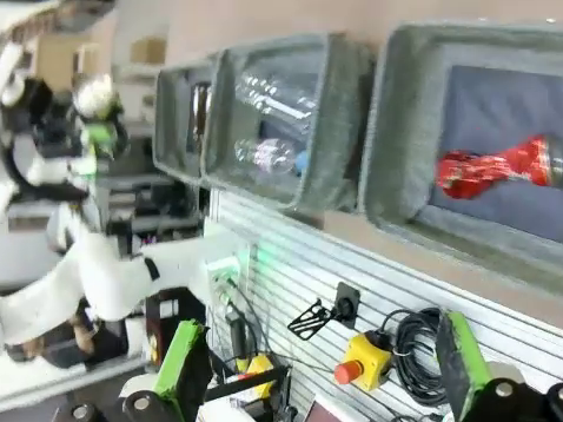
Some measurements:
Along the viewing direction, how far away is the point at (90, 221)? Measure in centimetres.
Roughly 243.3 cm.
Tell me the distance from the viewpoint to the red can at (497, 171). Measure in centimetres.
I'd say 36.6 cm.
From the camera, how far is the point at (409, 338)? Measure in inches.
About 26.3 in from the camera.
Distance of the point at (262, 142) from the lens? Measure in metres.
0.726 m from the camera.
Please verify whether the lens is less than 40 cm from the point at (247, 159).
No.
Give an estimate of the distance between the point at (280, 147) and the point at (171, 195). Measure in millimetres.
I get 1929 mm.
